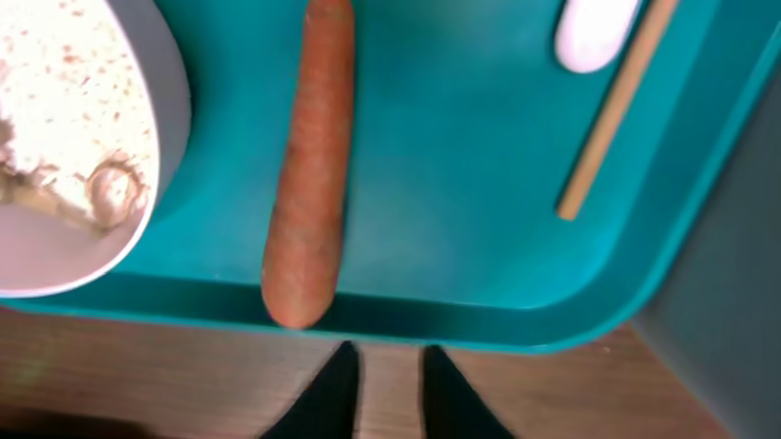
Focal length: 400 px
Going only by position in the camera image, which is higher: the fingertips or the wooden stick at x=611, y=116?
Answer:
The wooden stick at x=611, y=116.
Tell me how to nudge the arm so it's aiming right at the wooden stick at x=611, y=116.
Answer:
7.9 centimetres to the right, then 4.4 centimetres up.
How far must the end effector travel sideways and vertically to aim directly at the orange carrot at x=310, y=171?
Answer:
2.6 centimetres to the left, then 2.9 centimetres up.
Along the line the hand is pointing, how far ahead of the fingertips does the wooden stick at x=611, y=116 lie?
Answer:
7.1 centimetres.
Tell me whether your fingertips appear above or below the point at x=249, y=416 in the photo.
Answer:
Above.
